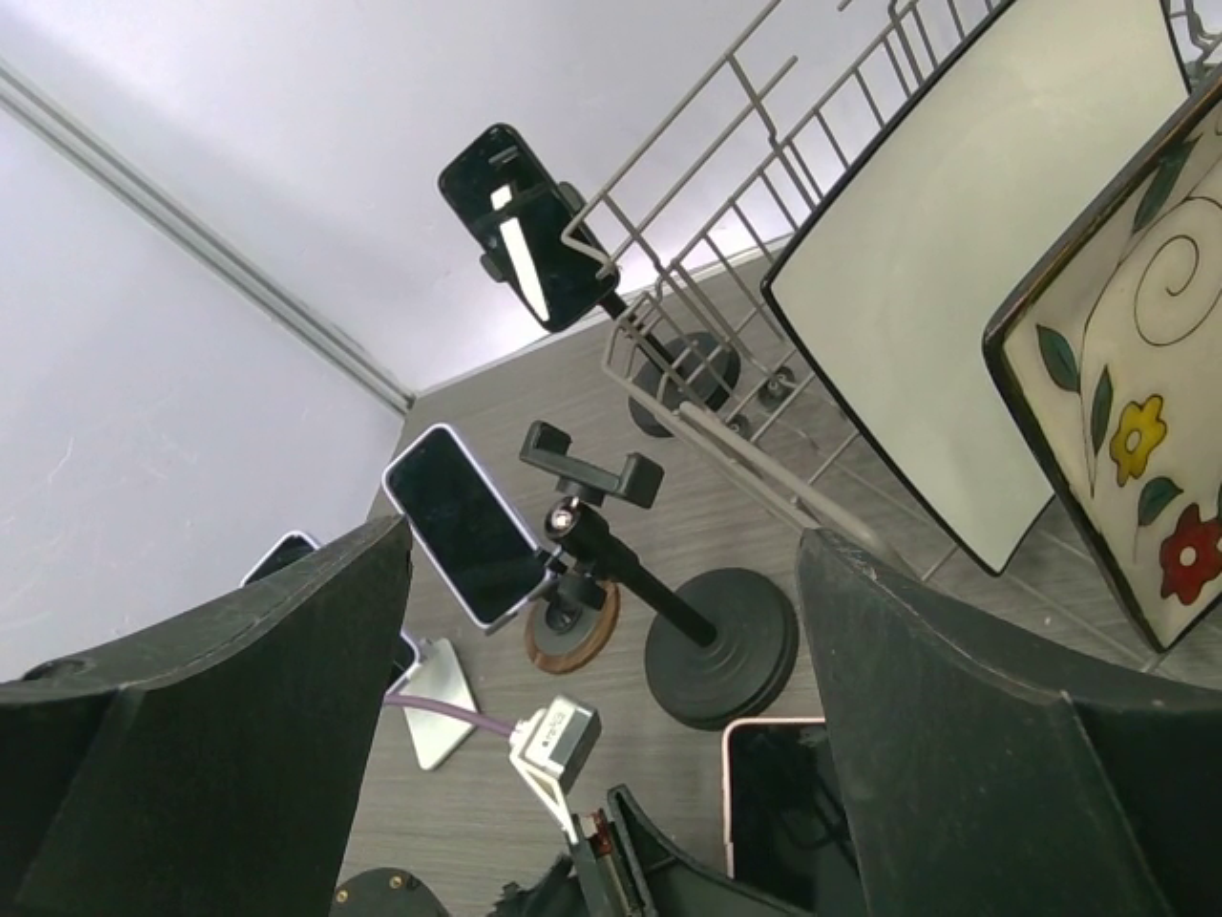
Prompt: What's the distance to the black round-based stand at (711, 686) from the camera position? (in inches)
Response: The depth is 18.7 inches.

Prompt: What is the true length of the phone at (472, 535), not its size in pixels? (in inches)
Response: Probably 5.9 inches.

